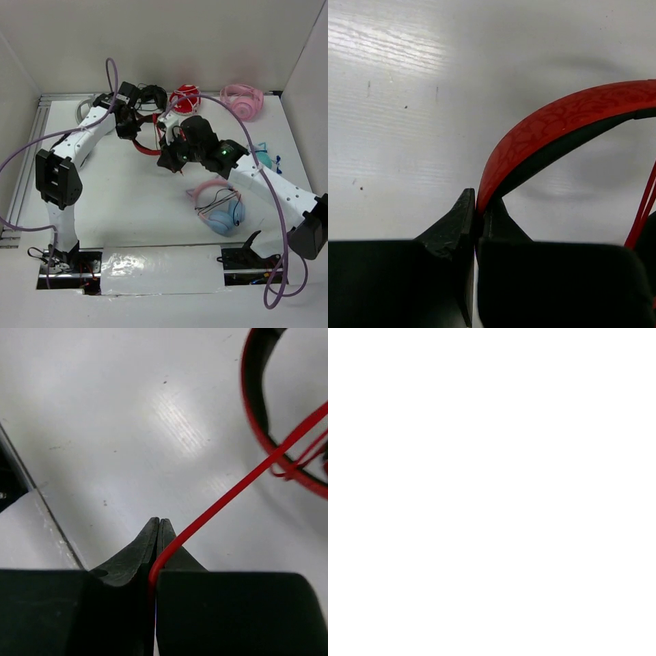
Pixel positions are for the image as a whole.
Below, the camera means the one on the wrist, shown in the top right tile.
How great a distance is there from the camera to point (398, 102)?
26.5cm

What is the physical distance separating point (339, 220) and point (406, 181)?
0.310ft

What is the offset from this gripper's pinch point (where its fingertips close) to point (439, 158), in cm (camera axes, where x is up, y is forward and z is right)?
(2.4, 14.5, -5.2)

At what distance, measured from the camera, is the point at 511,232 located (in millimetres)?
87

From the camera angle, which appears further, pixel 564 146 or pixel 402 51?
pixel 402 51

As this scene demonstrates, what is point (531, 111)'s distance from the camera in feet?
0.939

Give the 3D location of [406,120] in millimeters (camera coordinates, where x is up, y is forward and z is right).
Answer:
(45, 273, -86)

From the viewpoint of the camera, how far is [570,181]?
0.328 m

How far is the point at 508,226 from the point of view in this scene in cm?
9.2

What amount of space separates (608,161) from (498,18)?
0.203 meters

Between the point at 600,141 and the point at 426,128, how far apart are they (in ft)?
0.647

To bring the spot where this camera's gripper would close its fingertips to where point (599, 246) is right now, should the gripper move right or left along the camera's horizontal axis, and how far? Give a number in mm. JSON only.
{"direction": "right", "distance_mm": 19}

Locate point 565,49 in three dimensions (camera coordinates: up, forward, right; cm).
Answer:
(11.3, 26.5, 7.3)

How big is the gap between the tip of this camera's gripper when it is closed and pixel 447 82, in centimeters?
15.5

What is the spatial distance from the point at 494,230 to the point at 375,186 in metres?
0.246

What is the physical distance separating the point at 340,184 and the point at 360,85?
11.0 cm

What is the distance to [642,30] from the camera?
0.876 ft

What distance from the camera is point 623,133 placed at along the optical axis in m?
0.311

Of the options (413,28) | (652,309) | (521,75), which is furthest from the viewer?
(521,75)

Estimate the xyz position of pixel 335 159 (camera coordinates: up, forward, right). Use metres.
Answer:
(0.005, 0.279, -0.163)

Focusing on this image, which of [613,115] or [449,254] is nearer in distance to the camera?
[449,254]

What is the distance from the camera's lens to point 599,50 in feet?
0.884

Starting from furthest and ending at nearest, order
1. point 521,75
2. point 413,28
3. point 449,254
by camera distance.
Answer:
point 521,75 → point 413,28 → point 449,254

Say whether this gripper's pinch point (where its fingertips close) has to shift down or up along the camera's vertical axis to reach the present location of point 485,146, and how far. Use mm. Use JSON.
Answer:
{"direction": "up", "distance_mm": 37}

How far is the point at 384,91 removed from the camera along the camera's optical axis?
25.9cm

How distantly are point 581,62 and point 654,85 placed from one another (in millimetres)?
194

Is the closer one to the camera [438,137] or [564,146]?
[564,146]
